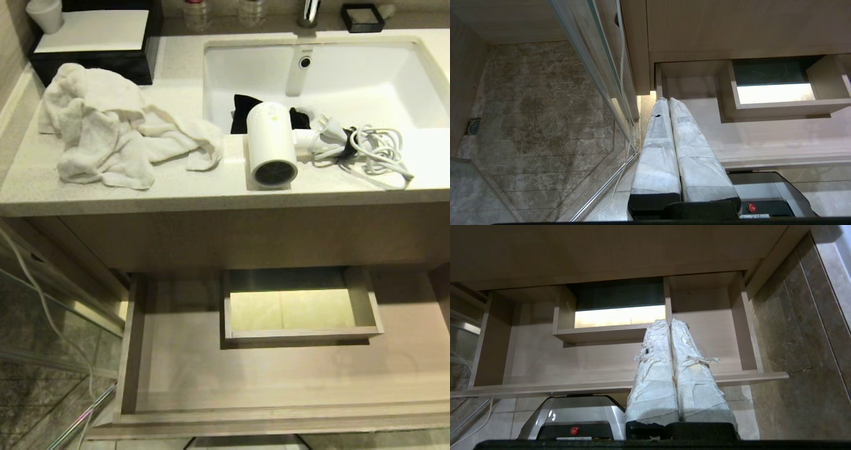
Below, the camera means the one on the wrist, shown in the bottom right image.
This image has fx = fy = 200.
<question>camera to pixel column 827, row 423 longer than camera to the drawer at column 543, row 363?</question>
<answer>No</answer>
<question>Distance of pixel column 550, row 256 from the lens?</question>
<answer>Approximately 55.3 cm</answer>
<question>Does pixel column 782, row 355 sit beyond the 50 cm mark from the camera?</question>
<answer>Yes</answer>
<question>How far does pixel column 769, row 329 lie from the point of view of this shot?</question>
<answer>Approximately 76.5 cm</answer>
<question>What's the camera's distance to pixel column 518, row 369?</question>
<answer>Approximately 78.6 cm</answer>
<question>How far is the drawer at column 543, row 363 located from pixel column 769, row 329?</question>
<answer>Approximately 87.9 cm</answer>
